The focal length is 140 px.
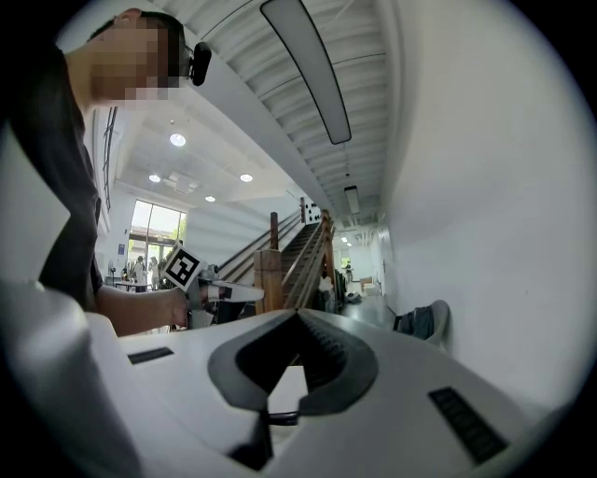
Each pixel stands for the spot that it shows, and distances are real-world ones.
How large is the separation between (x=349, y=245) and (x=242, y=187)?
5800mm

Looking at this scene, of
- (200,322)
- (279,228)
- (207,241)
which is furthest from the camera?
(279,228)

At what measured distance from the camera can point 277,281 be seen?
1037 millimetres

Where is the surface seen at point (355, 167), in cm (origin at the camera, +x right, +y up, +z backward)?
(90.3, 115.9, -208.8)

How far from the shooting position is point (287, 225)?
4578mm

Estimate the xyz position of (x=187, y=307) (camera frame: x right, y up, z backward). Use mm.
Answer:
(-212, -131, -207)

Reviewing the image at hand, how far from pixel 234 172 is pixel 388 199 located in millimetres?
6272

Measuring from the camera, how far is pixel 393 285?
242.2 centimetres

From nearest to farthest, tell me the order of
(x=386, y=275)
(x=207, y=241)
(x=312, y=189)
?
1. (x=207, y=241)
2. (x=312, y=189)
3. (x=386, y=275)

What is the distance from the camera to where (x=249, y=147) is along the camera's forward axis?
4533 millimetres

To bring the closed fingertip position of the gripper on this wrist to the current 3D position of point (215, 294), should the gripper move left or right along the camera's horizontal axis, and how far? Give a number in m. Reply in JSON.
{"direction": "left", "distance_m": 0.153}

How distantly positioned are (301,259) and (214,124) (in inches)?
198.82

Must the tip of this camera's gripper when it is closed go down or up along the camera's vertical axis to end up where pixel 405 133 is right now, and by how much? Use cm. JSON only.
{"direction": "up", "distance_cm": 98.2}

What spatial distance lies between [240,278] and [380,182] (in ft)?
10.930

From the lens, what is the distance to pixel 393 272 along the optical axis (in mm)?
2401

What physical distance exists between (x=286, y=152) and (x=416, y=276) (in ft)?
6.851

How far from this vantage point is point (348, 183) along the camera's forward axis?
2555mm

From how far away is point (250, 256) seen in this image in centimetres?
282.7

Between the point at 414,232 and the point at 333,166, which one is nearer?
the point at 414,232

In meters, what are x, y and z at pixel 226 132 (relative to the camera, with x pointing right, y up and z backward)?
(-2.503, 3.559, -3.744)

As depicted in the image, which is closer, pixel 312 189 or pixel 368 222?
pixel 312 189

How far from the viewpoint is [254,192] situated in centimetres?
656.1

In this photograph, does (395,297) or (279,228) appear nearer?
(395,297)

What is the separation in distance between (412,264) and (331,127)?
1.662 meters

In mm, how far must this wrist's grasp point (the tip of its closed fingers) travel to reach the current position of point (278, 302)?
997

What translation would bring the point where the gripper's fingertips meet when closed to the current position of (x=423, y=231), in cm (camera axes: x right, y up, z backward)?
(110.6, 11.6, -92.7)

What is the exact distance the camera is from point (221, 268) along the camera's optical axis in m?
2.169
